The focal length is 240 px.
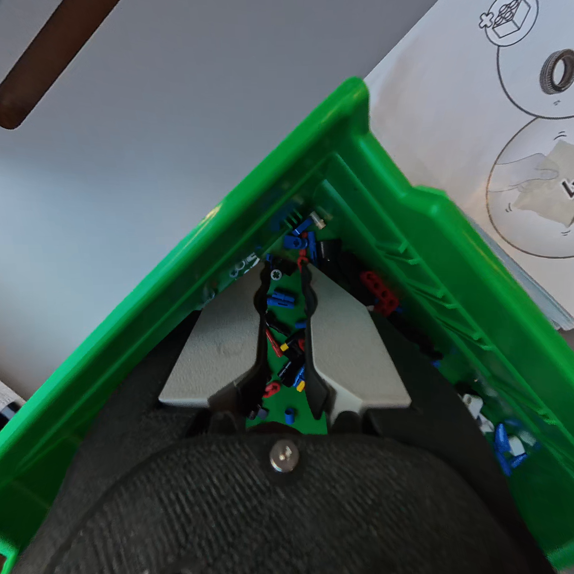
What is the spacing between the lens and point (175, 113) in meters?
0.146

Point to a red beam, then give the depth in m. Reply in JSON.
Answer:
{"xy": [380, 292], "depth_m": 0.151}

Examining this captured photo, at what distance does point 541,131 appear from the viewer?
135 millimetres

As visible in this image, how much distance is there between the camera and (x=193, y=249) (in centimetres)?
6.2

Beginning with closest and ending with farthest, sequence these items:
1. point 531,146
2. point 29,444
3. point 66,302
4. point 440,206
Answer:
point 440,206 → point 29,444 → point 531,146 → point 66,302

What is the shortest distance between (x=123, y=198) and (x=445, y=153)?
0.202 meters

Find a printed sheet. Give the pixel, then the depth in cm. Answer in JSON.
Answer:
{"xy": [465, 108], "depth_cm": 13.5}

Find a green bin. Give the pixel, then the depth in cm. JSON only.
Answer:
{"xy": [217, 217], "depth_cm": 6.0}

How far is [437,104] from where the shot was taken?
0.136 metres

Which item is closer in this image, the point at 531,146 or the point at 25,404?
the point at 25,404

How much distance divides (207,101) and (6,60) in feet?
0.390

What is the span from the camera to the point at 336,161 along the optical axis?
81 mm

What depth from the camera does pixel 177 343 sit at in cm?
8.0

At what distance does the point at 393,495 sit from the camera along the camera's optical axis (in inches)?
1.75

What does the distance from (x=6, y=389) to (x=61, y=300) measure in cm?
9.6

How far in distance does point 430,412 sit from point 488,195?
148 millimetres

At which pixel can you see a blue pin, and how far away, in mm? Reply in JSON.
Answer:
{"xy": [279, 302], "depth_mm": 162}

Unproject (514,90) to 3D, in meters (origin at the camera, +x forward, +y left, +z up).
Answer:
(0.132, -0.125, 0.108)

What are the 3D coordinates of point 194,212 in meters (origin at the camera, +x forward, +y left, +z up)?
(0.159, 0.061, 0.049)

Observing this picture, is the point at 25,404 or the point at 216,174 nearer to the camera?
the point at 25,404

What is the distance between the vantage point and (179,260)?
0.062m
